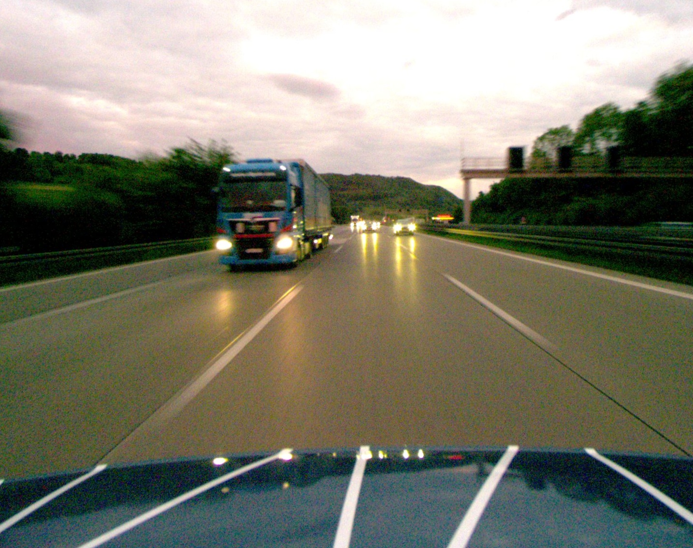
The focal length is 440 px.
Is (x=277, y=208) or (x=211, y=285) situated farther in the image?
(x=277, y=208)

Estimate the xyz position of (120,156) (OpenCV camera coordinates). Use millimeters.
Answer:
(-14712, -7721, 28731)

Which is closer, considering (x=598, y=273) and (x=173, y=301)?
(x=173, y=301)

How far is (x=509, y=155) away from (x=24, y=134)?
32.8 m

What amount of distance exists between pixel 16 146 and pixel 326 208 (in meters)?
14.7

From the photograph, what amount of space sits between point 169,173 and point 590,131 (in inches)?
2619

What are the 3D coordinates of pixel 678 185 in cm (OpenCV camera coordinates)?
(3626, -966, 4555)

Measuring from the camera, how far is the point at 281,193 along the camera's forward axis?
16.1 m

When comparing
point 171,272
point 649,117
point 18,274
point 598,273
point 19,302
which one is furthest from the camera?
point 649,117

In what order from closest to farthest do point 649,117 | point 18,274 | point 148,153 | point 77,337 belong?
point 77,337 → point 18,274 → point 148,153 → point 649,117

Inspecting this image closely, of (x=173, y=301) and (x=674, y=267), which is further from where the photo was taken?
(x=674, y=267)

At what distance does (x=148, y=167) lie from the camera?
3119 centimetres

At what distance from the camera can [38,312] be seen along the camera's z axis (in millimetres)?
9170

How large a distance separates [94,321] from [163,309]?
130 centimetres

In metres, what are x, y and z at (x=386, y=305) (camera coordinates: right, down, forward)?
(0.80, 0.59, 8.68)

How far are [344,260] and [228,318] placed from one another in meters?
10.5

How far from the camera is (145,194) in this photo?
27.7 meters

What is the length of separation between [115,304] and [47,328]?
202 centimetres

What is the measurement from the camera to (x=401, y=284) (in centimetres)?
1120

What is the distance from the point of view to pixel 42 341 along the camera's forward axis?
6964 millimetres

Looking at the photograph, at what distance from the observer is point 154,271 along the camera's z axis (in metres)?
16.5

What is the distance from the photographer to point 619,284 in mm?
10114

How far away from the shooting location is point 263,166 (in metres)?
14.6
